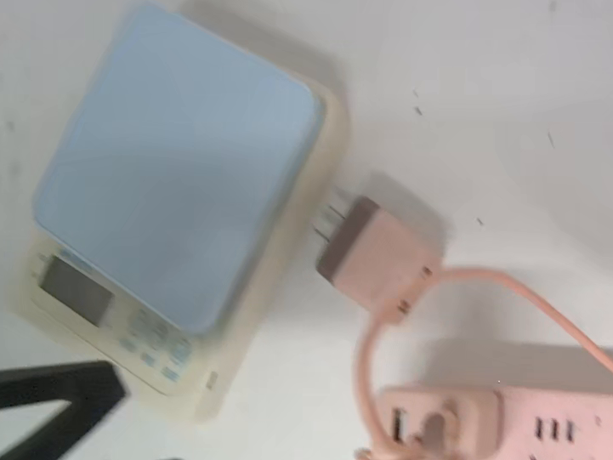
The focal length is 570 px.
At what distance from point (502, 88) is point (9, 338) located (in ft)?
1.034

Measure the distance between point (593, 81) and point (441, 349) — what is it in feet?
0.464

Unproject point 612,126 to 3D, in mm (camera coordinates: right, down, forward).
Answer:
(143, -48, 253)

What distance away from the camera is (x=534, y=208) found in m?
0.262

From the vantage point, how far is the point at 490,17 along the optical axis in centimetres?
29.6

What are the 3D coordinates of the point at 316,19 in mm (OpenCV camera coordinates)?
(10, -105, 345)

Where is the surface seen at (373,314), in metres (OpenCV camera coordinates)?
(0.031, 0.036, 0.263)

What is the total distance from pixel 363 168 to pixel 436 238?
54 millimetres

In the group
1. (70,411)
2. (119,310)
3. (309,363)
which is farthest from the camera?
(119,310)

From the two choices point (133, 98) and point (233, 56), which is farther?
point (133, 98)

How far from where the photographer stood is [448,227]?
0.281m

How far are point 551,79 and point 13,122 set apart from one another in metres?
0.330

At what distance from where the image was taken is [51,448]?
8.00 inches

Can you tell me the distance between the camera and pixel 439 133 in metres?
0.295

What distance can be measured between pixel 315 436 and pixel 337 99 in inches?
6.34

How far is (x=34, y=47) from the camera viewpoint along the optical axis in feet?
1.435

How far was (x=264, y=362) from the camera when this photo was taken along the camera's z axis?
1.026 ft

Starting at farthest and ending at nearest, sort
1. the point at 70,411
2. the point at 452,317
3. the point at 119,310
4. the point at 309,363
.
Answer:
the point at 119,310 > the point at 309,363 > the point at 452,317 > the point at 70,411

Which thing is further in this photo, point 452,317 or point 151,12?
point 151,12

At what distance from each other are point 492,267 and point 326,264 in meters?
0.079

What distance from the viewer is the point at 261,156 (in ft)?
0.983

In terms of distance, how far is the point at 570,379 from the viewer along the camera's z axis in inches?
9.25
